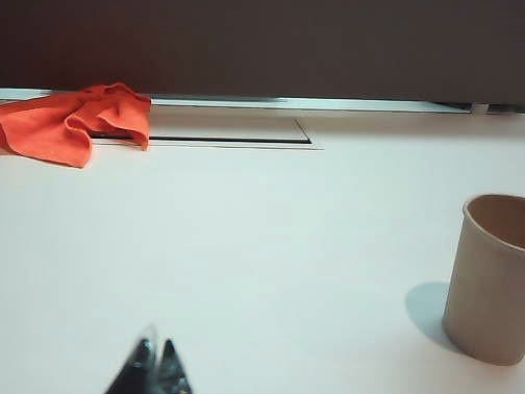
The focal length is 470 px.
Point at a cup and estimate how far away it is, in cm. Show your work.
Pixel: (484, 313)
Edges: (483, 195), (483, 361)
Size in the image = 361 - 195 = 166 px
Real size ~ 11.0 cm
Distance from the camera = focal length * real size / size in the image = 470 * 11.0 / 166 = 31.1 cm
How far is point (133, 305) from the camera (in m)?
0.337
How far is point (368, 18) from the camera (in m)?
0.671
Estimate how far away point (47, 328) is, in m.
0.315
